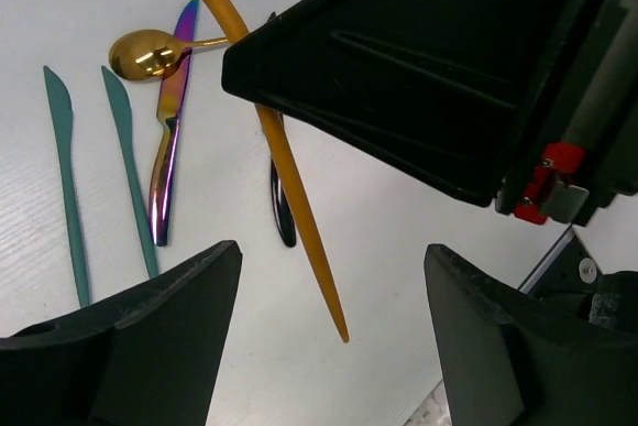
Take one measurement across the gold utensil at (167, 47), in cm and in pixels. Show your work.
True size ≈ 3.3 cm
Edges: (163, 31), (173, 70)
Size in the image = √((173 − 163)² + (70 − 31)²) = 40 px
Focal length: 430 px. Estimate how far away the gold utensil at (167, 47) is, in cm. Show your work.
Distance from the camera = focal length × true size / size in the image = 430 × 3.3 / 40 = 35.5 cm
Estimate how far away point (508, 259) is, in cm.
46.3
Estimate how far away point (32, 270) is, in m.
0.293
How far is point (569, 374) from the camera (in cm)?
5.4
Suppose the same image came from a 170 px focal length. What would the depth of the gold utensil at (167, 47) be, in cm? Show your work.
Distance from the camera = focal length × true size / size in the image = 170 × 3.3 / 40 = 14.0 cm
